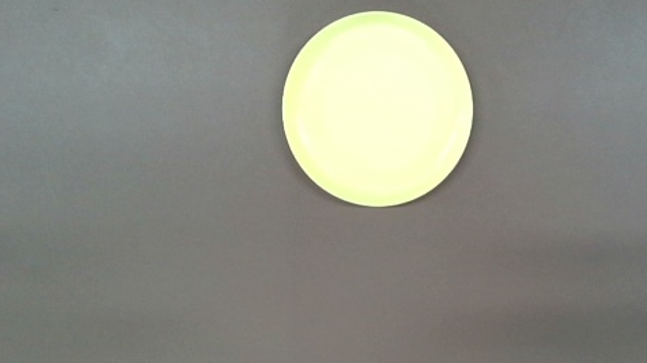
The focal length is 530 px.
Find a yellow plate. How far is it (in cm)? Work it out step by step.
Location: (377, 106)
Endpoints: (377, 11), (377, 206)
Apparent size = 206 - 11 = 195 px
Physical size ≈ 18.5 cm
Depth = focal length * physical size / apparent size = 530 * 18.5 / 195 = 50.3 cm
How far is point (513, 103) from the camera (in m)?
0.528
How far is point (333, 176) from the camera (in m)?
0.531
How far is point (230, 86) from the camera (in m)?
0.521
